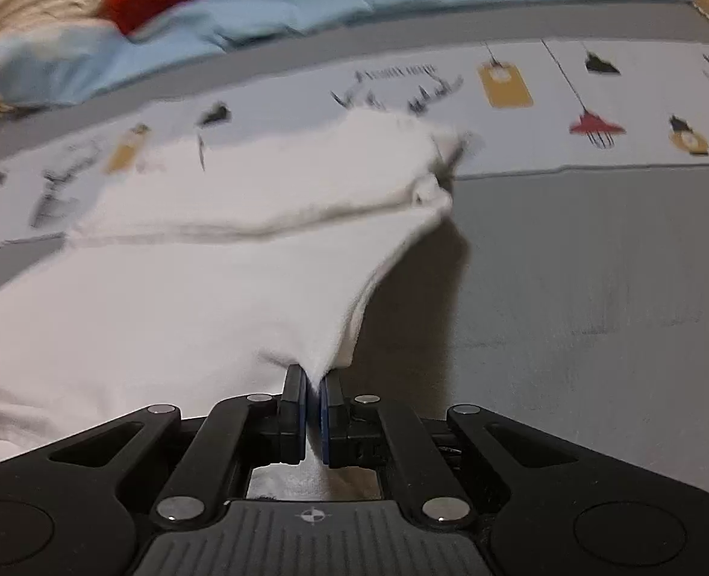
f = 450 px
What's the spatial distance between point (x=452, y=339) and point (x=574, y=358)? (Unit: millimeters) Digits only. 107
Depth reading at point (x=204, y=6)? (Unit: millimeters) Digits only. 779
Depth to point (x=452, y=339), please. (Unit: millimeters) Digits only. 372
How far is point (x=574, y=358) beyond point (x=503, y=478) as seen from the camera? (Unit: millimeters) Digits only. 267
Is point (x=396, y=86) nearer the camera than point (x=68, y=471), or is it the reverse? point (x=68, y=471)
